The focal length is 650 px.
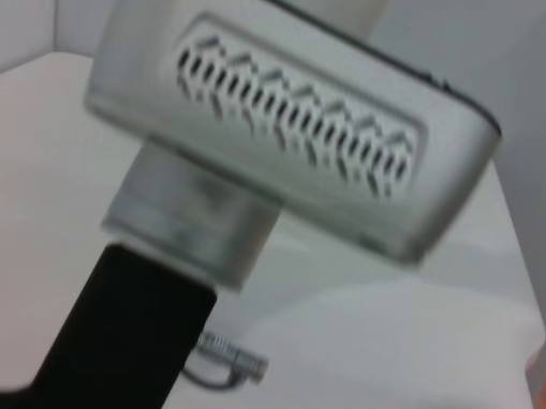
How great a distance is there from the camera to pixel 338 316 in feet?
1.580

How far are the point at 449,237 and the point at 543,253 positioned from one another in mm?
354

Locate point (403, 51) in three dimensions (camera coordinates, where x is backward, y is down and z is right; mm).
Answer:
(-829, -193, 165)

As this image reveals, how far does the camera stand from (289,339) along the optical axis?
1.467 ft

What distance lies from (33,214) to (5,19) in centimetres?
35.4

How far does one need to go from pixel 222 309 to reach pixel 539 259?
0.607 metres

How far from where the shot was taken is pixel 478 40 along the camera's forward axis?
2.640 ft

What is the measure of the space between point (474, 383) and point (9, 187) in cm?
39.9

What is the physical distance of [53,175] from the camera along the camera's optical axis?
1.934 ft

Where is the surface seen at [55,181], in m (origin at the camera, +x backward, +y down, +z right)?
(-0.580, -0.021, -0.193)

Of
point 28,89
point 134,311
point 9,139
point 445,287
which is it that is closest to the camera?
point 134,311

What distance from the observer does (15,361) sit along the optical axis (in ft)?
1.257

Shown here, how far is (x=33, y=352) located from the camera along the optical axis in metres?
0.392

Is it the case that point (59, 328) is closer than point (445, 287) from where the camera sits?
Yes

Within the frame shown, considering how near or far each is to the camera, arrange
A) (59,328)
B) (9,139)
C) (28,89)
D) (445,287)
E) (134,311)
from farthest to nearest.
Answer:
(28,89), (9,139), (445,287), (59,328), (134,311)

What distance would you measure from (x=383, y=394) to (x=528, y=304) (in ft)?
0.637

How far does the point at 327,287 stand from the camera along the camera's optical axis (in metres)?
0.512

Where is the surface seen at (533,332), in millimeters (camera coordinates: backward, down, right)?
(-510, 99, 201)

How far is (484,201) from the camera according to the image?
0.718m

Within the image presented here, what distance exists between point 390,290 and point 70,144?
34.8 centimetres

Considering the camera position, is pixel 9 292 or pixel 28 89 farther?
pixel 28 89

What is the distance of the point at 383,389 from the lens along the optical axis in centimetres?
42.0
